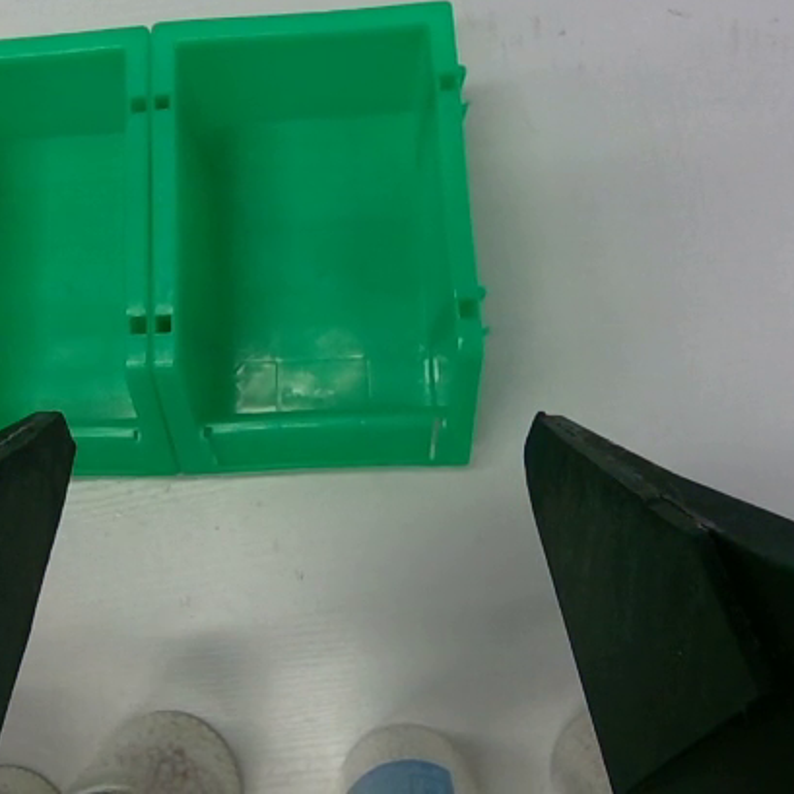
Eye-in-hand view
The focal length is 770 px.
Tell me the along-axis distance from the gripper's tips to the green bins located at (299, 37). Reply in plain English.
The axial distance from the jaws to the green bins is 20.5cm.
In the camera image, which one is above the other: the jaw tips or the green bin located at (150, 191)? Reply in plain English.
The green bin located at (150, 191) appears above the jaw tips in the camera image.
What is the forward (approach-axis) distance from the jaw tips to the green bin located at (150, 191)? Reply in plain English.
Moving straight along its axis, the tool tip reaches the level of the green bin after 14.9cm.
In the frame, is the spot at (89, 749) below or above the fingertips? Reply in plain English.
The spot at (89, 749) appears below the fingertips in the frame.
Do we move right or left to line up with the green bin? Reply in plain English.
To bring the tool in line with the green bin, nudge it left.
